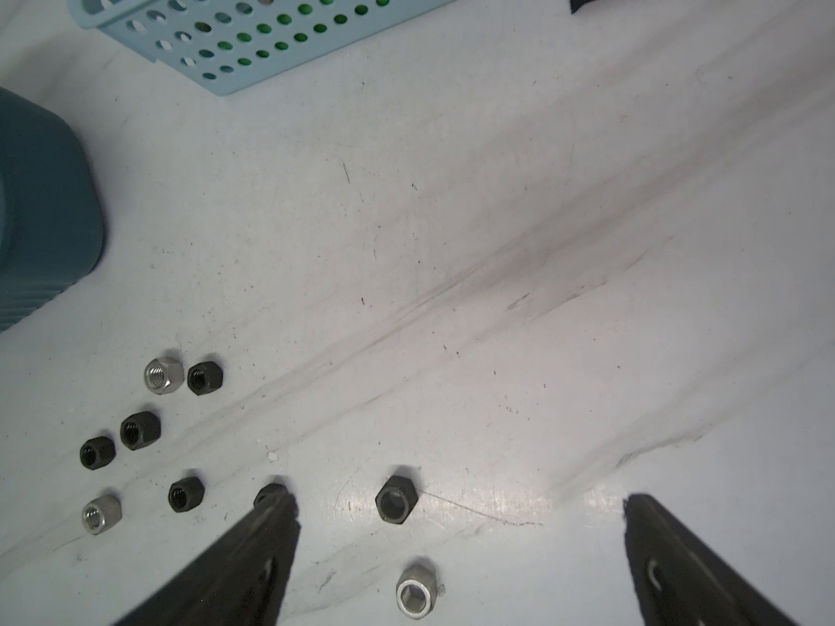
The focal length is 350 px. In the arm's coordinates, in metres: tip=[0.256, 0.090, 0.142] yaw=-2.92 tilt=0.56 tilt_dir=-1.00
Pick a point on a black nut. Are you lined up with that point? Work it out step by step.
Black nut: at (397, 501)
Where the gripper would land: (505, 412)
Offset right in the picture ≈ -0.070 m
Offset up in the picture ≈ -0.058 m
Picture right, in the arm's axes = (cos(yaw), sin(yaw)) = (cos(-2.92), sin(-2.92)) = (-0.976, -0.220)
Picture up, in the arm's axes = (-sin(yaw), cos(yaw)) = (0.220, -0.976)
Move = offset right × picture right + offset up × picture up = -0.070 × (-0.976, -0.220) + (-0.058) × (0.220, -0.976) = (0.056, 0.072) m
Target = tip + move = (0.256, 0.090) + (0.056, 0.072) = (0.312, 0.162) m
Length of the move = √(0.056² + 0.072²) = 0.091 m
Lined up (within 0.02 m)? 0.091 ≥ 0.02, so no
